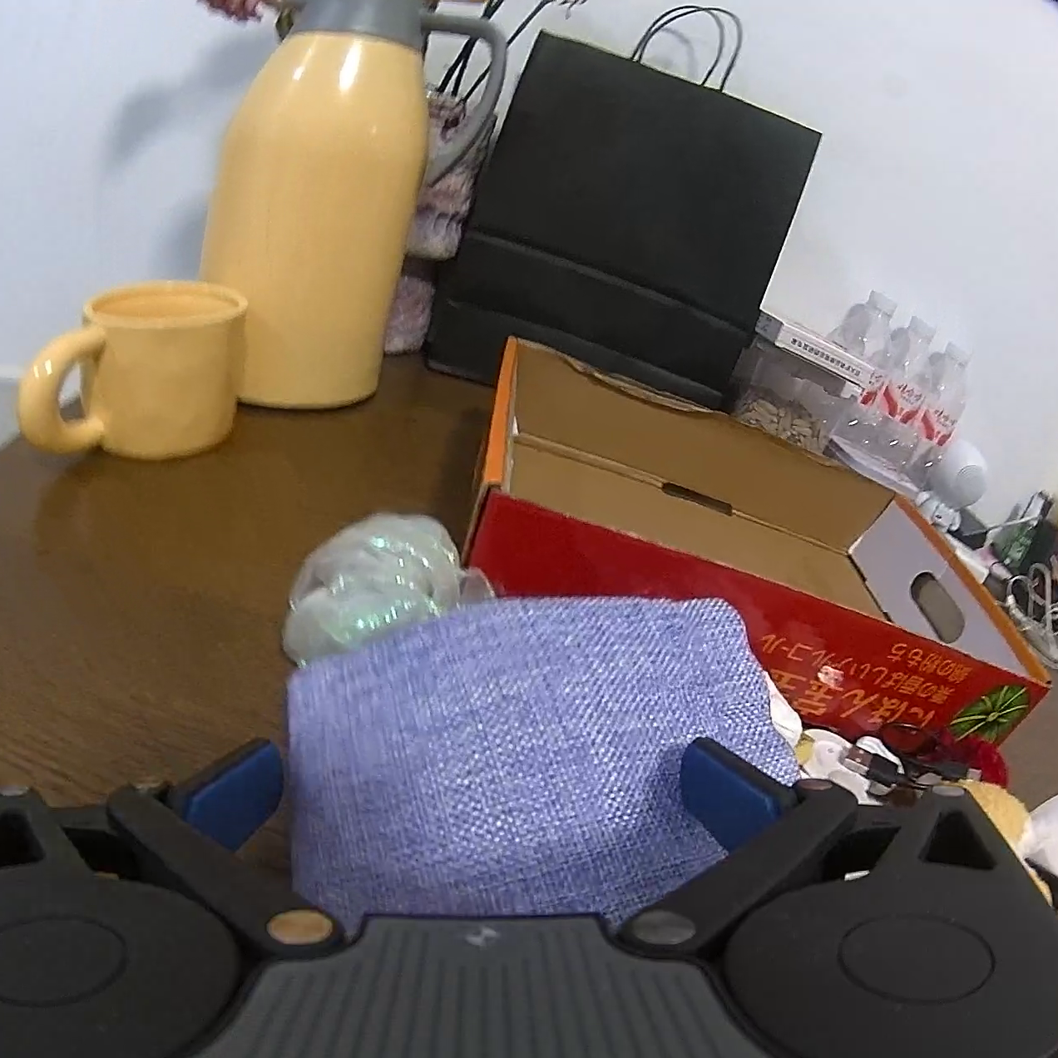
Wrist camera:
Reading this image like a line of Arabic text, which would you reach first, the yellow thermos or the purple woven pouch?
the purple woven pouch
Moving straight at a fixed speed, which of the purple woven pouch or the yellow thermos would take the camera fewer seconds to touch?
the purple woven pouch
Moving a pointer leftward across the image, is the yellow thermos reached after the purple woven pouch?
yes
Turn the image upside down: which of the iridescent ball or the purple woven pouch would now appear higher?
the purple woven pouch
